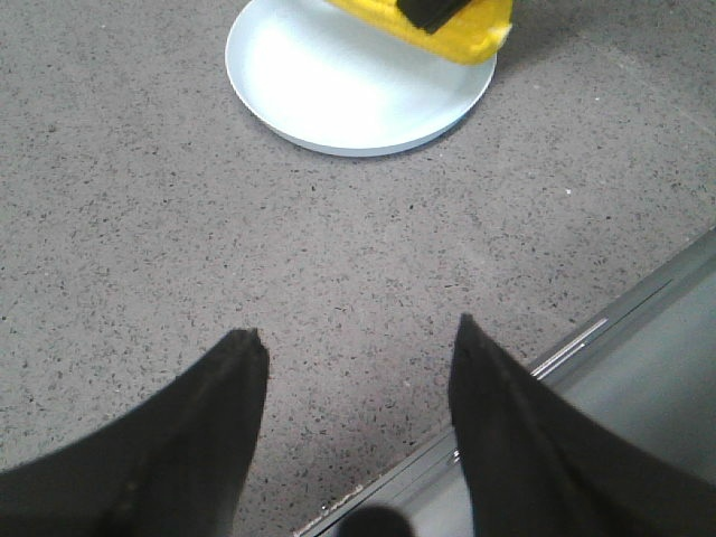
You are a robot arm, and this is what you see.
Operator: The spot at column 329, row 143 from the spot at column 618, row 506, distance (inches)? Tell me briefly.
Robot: Approximately 11.5 inches.
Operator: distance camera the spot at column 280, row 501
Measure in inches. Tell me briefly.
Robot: I'd estimate 9.9 inches.
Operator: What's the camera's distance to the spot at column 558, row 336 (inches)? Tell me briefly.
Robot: It's about 11.4 inches away.
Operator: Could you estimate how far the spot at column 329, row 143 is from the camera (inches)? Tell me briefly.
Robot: Looks like 13.3 inches.
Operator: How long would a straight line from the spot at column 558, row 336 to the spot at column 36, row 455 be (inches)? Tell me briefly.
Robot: approx 10.4 inches
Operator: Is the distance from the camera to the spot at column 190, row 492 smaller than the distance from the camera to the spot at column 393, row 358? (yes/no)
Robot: yes
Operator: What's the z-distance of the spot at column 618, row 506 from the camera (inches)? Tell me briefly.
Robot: Roughly 2.5 inches from the viewpoint.
